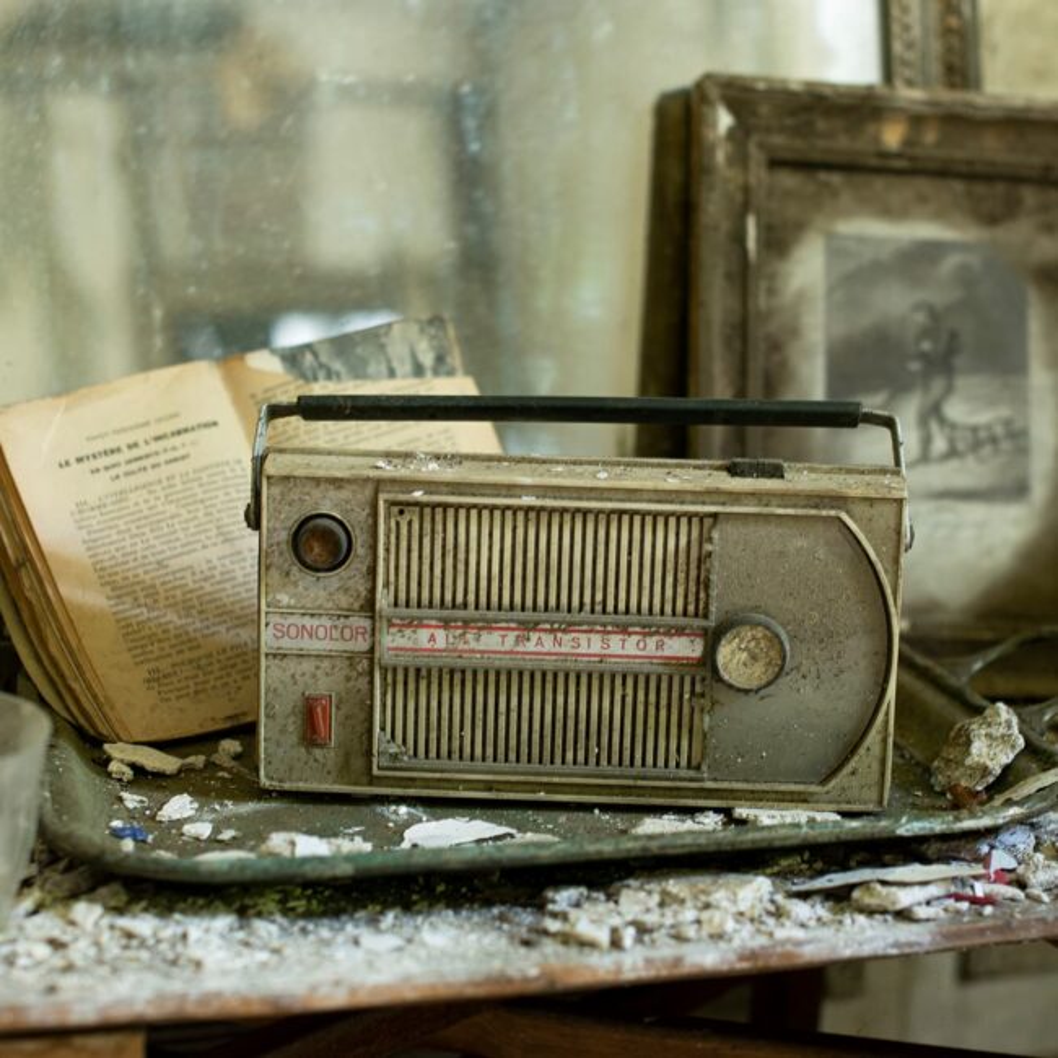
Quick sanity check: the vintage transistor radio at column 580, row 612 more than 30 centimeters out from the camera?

Yes.

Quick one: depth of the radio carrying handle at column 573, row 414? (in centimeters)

Roughly 75.9 centimeters.

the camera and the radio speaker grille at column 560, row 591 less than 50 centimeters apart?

No.

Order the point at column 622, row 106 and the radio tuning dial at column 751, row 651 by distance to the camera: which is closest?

The radio tuning dial at column 751, row 651.

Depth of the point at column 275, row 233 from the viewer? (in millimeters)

Roughly 946 millimeters.

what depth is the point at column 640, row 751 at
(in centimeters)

Roughly 74.7 centimeters.

